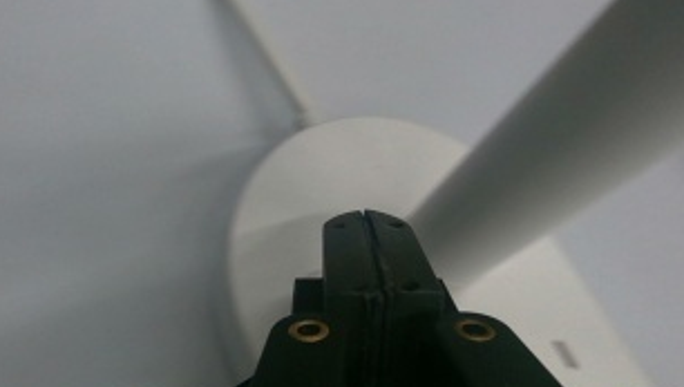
Seen from the camera, point (x=238, y=227) lies at a depth of 11.9 cm.
From the slanted stem at pixel (x=557, y=144) to point (x=45, y=159) it is 13.8 cm.
The segment joining point (x=81, y=180) and point (x=622, y=385) has a length of 16.4 cm.
The direct distance between point (x=510, y=139) and point (x=285, y=108) works out to 11.3 cm.
The depth of the slanted stem at pixel (x=557, y=144) is 7.6 cm.
